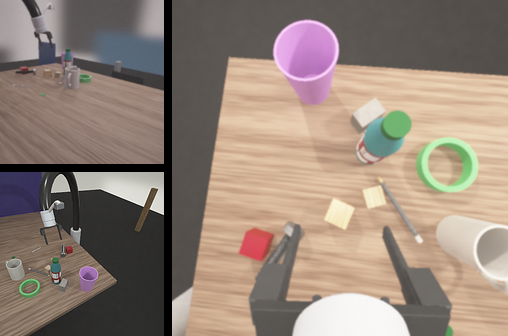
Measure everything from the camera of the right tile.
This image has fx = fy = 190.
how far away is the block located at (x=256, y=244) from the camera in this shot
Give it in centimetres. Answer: 30.1 cm.
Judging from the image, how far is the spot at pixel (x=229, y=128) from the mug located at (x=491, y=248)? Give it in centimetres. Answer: 49.5 cm.
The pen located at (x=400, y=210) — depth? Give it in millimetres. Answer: 346 mm.
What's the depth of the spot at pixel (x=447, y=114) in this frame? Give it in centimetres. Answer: 37.8 cm.
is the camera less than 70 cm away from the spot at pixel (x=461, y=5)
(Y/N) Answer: N.
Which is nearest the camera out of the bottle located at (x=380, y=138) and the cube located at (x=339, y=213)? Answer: The bottle.
